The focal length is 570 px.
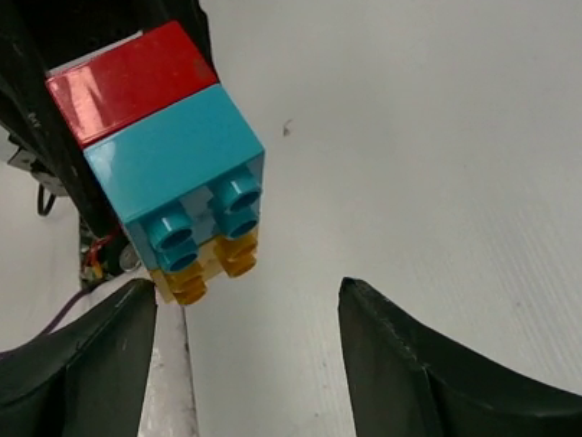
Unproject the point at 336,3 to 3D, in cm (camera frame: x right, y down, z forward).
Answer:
(4.3, -20.6, 54.6)

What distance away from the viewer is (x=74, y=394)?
0.083 meters

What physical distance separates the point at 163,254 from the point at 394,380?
0.053 m

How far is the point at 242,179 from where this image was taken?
0.372ft

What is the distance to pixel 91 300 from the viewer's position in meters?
0.573

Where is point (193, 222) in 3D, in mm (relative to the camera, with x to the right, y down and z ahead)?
(-20, 1, 117)

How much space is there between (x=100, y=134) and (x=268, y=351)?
35.9cm

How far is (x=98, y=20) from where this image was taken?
183mm

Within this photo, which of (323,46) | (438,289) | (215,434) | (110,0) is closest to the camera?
(110,0)

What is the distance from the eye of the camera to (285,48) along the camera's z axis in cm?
56.0

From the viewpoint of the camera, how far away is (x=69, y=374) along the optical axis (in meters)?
0.083

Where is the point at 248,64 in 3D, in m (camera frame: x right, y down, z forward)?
(-0.044, -0.159, 0.580)

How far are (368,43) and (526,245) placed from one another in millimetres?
231

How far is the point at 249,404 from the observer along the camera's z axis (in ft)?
1.440

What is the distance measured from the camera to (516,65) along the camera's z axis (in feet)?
1.408

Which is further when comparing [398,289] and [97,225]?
[398,289]

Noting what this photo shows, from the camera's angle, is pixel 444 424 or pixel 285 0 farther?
pixel 285 0

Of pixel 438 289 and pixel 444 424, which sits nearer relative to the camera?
pixel 444 424

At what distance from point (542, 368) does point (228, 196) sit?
0.992ft

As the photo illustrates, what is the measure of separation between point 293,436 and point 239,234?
32.4 cm

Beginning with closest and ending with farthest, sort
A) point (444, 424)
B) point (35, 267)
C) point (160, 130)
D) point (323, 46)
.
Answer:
point (444, 424), point (160, 130), point (323, 46), point (35, 267)

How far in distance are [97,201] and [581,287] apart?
31.3 centimetres

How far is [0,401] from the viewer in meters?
0.068
